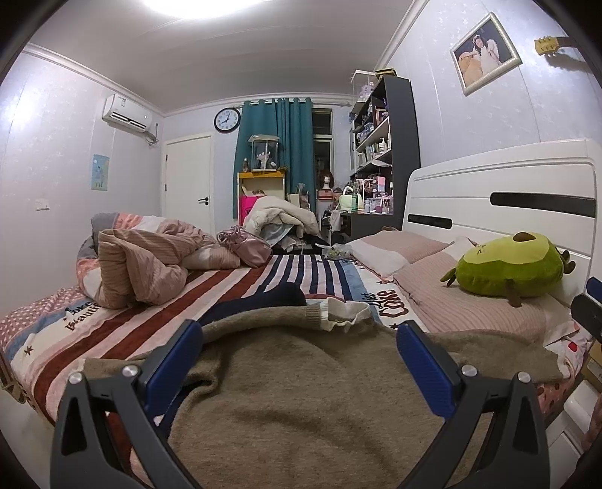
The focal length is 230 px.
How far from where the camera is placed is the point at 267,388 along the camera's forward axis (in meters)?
0.336

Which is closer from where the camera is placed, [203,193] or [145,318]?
[145,318]

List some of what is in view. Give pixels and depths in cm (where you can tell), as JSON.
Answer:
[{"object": "striped bed sheet", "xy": [294, 274], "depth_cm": 112.9}, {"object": "fuzzy brown sweater", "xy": [301, 376], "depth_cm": 36.0}, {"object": "green avocado plush", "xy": [512, 266]}, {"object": "crumpled pink duvet", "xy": [143, 263], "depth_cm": 62.3}, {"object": "white headboard", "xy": [508, 187]}]

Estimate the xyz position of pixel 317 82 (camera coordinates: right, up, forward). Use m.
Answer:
(0.238, 2.316, 2.474)

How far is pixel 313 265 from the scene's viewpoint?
1.285 metres

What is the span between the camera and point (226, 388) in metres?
0.342

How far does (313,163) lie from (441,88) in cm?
209.0

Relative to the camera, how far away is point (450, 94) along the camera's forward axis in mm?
949

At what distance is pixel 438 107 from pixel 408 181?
64.0 centimetres

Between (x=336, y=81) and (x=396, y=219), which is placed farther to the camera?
(x=336, y=81)

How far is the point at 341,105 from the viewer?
9.429 ft

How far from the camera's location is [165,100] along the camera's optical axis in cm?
243.5

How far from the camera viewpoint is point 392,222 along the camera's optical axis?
1625 millimetres

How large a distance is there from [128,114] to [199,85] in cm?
103.1

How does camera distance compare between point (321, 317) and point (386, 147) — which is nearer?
point (321, 317)

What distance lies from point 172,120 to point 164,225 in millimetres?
3039

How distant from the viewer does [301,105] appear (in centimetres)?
279.8

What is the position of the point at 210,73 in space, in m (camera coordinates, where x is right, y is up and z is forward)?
(-1.113, 2.241, 2.054)
